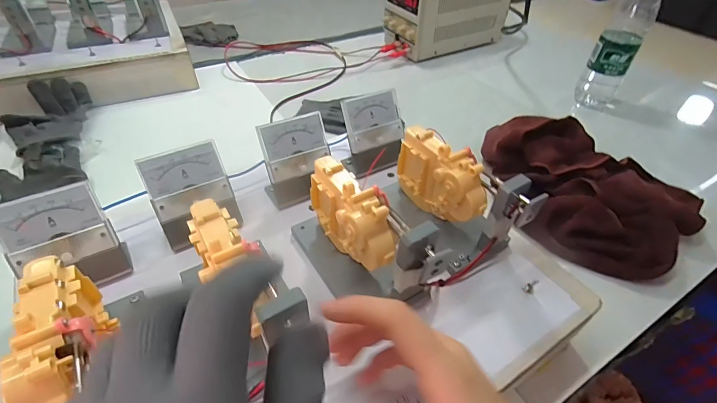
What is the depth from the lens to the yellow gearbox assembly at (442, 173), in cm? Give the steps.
Edges: (433, 131), (434, 215)
Physical size across the line of sight ≈ 7.6 cm
Size in pixels = √((434 - 433)² + (215 - 131)²) = 84 px
Focal length ≈ 360 px
Depth = focal length × physical size / size in pixels = 360 × 7.6 / 84 = 32.6 cm
